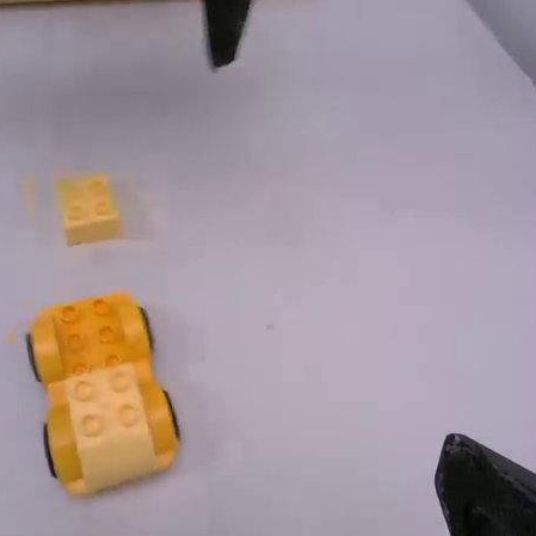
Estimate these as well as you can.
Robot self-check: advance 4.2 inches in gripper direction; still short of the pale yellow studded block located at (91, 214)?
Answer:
Yes.
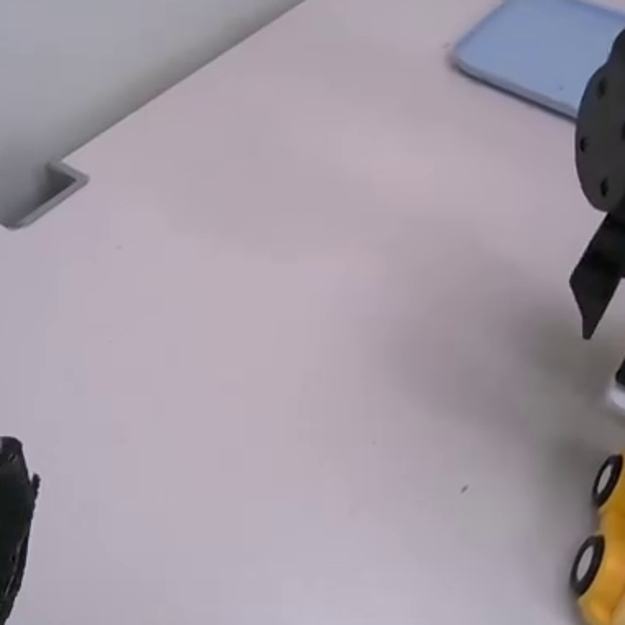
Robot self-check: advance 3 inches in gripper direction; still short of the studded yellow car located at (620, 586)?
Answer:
Yes.
